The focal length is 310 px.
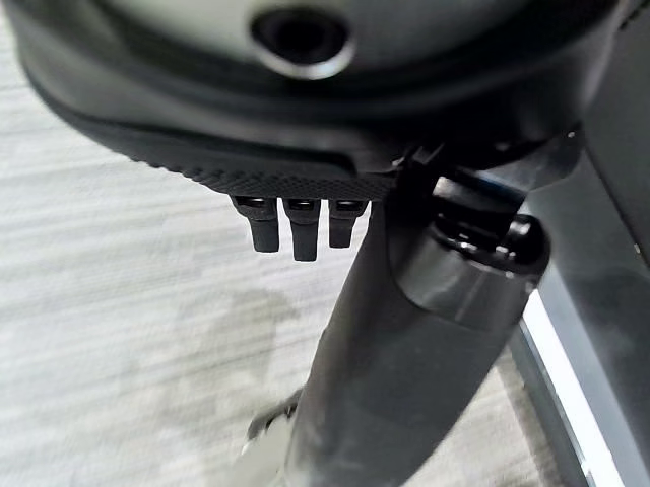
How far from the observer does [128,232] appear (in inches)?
22.55

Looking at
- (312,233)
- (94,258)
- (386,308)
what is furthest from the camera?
(94,258)

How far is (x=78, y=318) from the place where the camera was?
20.38 inches

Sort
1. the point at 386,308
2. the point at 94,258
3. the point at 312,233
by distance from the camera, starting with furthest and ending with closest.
the point at 94,258 > the point at 312,233 > the point at 386,308

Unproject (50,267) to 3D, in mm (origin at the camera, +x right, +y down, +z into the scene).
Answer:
(-501, 22, 531)

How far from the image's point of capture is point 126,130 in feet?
0.182

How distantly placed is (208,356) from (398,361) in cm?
56.4

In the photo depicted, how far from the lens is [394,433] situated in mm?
63

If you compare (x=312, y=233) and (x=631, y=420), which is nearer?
(x=312, y=233)

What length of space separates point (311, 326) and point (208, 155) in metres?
0.558

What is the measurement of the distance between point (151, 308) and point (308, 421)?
22.38 inches

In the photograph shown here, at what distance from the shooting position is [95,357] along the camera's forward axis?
506 millimetres

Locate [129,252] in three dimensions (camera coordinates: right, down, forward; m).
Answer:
(-0.383, -0.005, 0.563)

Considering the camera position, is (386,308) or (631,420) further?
(631,420)

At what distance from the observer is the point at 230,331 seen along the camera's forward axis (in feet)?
1.838

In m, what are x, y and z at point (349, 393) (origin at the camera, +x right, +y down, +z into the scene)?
(0.002, 0.028, 0.063)

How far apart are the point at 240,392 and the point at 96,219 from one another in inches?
16.20

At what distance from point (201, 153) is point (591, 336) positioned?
26.90 inches

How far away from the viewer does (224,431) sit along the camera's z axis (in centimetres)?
51.6

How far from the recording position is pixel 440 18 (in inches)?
1.51

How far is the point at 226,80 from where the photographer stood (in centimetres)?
4.6

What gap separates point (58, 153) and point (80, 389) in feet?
1.448

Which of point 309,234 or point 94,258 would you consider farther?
point 94,258
